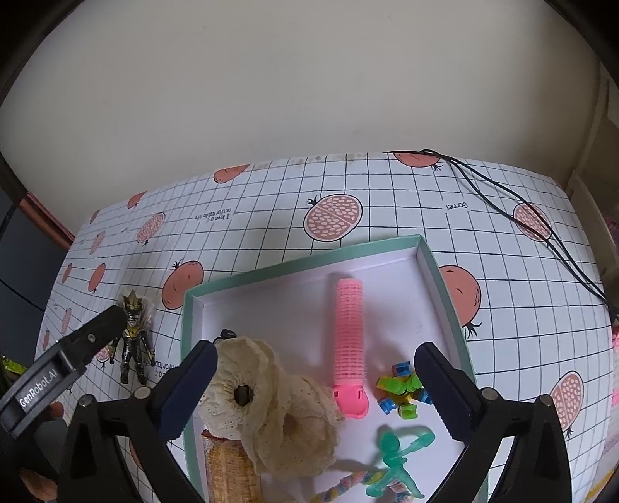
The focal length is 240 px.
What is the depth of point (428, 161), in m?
0.270
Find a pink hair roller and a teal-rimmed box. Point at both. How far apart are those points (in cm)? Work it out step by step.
Pink hair roller: pixel (349, 341), depth ≈ 16.3 cm
Teal-rimmed box: pixel (444, 294), depth ≈ 16.3 cm
Difference across the image ≈ 8.1 cm
Depth difference = 16.3 - 16.3 = 0.0 cm
Total distance = √(difference across the image² + depth difference²) = √(8.1² + 0.0²) = 8.1 cm
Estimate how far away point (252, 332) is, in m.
0.209
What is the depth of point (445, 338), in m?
0.167
